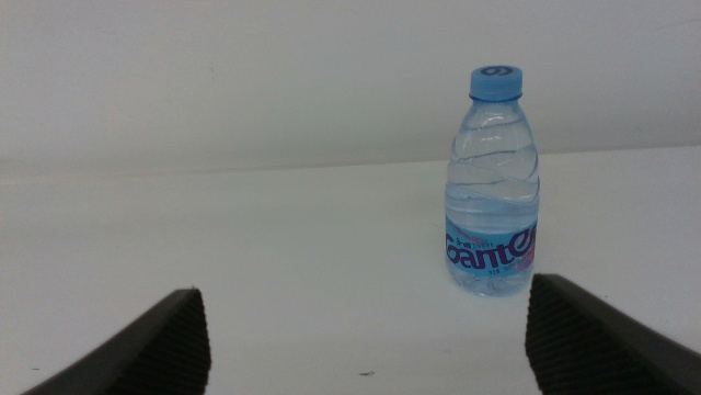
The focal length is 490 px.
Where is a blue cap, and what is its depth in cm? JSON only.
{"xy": [497, 80], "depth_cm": 30.4}
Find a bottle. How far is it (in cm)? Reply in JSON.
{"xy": [493, 185], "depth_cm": 32.8}
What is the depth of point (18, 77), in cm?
62.4
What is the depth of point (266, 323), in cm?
37.7
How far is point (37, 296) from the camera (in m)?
0.424
